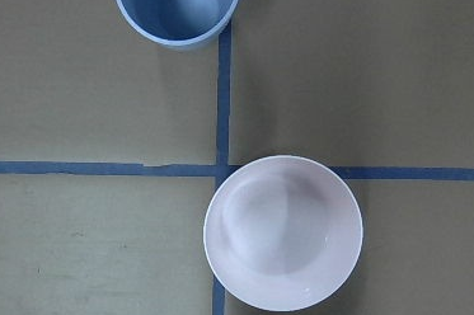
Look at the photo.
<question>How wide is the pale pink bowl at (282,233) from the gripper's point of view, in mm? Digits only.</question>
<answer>121</answer>
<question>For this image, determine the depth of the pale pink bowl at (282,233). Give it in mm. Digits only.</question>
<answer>485</answer>
